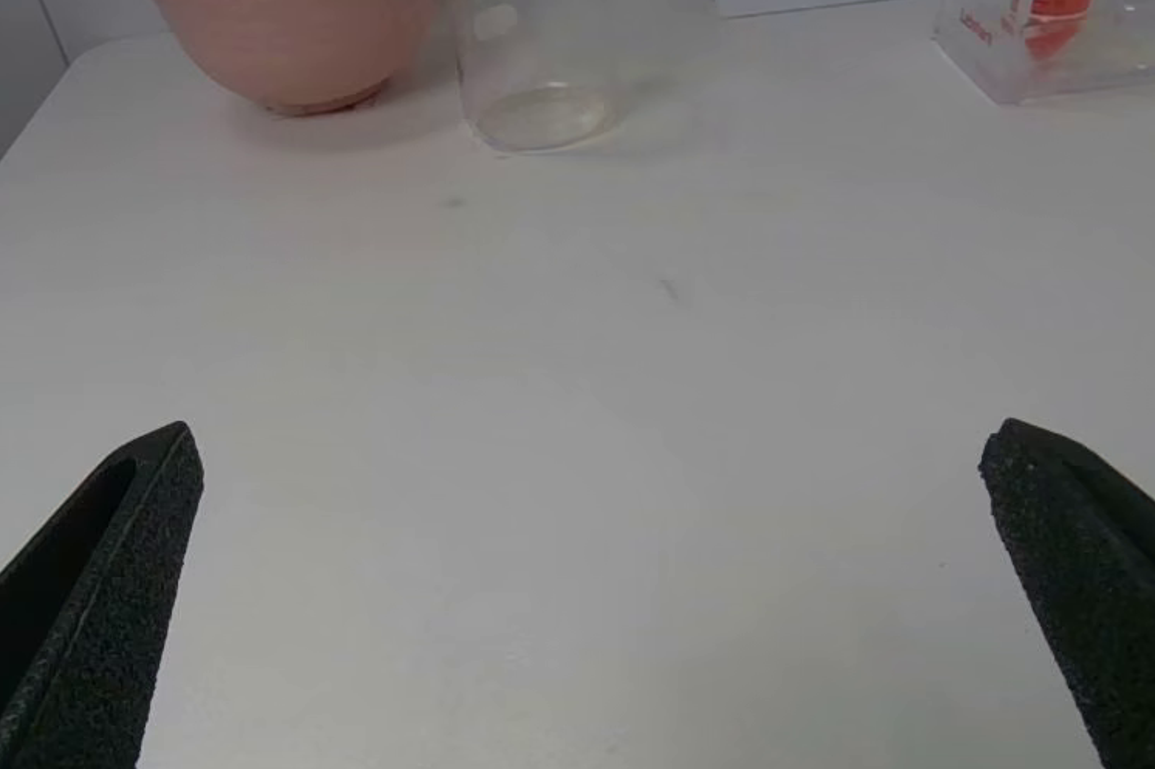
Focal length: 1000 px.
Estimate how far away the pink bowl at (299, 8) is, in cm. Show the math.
Physical size ~ 12.4 cm
Opposite edges: (167, 23), (429, 23)
Apparent size = 429 - 167 = 262 px
Depth = focal length * physical size / apparent size = 1000 * 12.4 / 262 = 47.3 cm
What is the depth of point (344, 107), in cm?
50.0
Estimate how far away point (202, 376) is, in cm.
36.1
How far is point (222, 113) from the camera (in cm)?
51.4
